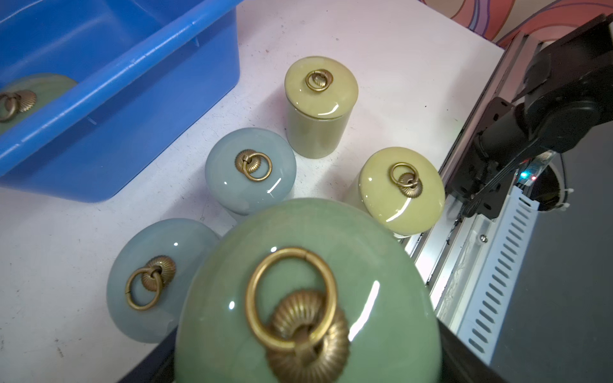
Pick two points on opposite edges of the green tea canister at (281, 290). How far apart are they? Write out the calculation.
Actual size ≈ 7.0 cm
Endpoints: (189, 290), (426, 290)
Size in pixels = 426 − 189 = 237 px
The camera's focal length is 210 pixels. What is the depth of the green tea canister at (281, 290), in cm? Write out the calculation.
Distance = focal length × actual size ÷ size in pixels = 210 × 7.0 ÷ 237 = 6.2 cm
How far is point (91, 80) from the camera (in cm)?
15.6
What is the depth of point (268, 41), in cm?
36.1
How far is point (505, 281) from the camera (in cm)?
25.7
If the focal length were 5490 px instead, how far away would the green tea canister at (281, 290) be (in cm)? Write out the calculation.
Distance = focal length × actual size ÷ size in pixels = 5490 × 7.0 ÷ 237 = 162.2 cm
